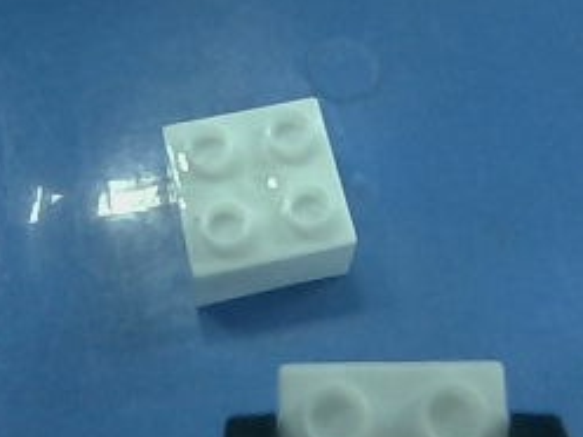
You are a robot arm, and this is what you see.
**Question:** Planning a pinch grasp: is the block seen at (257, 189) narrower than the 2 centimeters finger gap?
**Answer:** no

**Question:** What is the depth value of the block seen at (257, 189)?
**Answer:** 21 centimeters.

